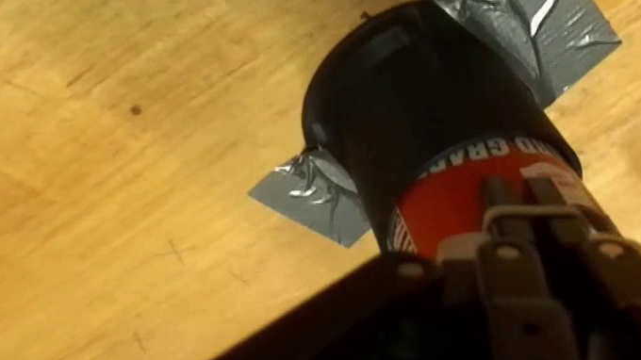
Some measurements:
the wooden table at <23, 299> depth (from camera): 33.5 cm
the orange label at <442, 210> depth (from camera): 21.6 cm
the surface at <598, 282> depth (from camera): 11.2 cm
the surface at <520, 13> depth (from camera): 27.7 cm
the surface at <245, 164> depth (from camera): 30.6 cm
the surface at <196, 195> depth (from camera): 31.3 cm
